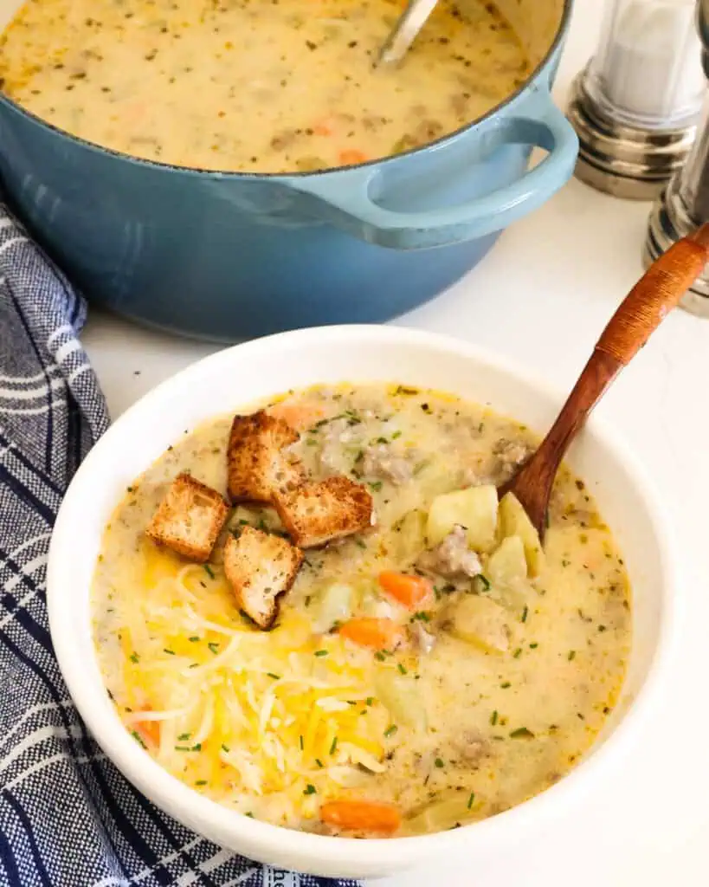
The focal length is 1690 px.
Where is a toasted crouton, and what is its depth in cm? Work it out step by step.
Pixel: (261, 572)
Edge pixels: (258, 529), (264, 629)
Apparent size = √((264 − 258)² + (629 − 529)²) = 100 px
True size ≈ 2.8 cm
Distance = focal length × true size / apparent size = 1690 × 2.8 / 100 = 47.3 cm
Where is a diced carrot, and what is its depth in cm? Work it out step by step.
Pixel: (362, 816)
Edge pixels: (320, 812), (401, 819)
Apparent size = √((401 − 320)² + (819 − 812)²) = 81 px
True size ≈ 2.1 cm
Distance = focal length × true size / apparent size = 1690 × 2.1 / 81 = 43.8 cm
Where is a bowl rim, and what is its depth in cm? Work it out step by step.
Pixel: (295, 839)
Edge pixels: (56, 649), (676, 622)
Apparent size = √((676 − 56)² + (649 − 622)²) = 621 px
True size ≈ 16.3 cm
Distance = focal length × true size / apparent size = 1690 × 16.3 / 621 = 44.4 cm
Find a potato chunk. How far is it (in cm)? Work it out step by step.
Pixel: (521, 529)
Edge pixels: (504, 495), (540, 571)
Apparent size = √((540 − 504)² + (571 − 495)²) = 84 px
True size ≈ 2.4 cm
Distance = focal length × true size / apparent size = 1690 × 2.4 / 84 = 48.3 cm
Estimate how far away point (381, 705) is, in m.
0.46
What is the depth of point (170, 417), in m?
0.52
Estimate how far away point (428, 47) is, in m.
0.64
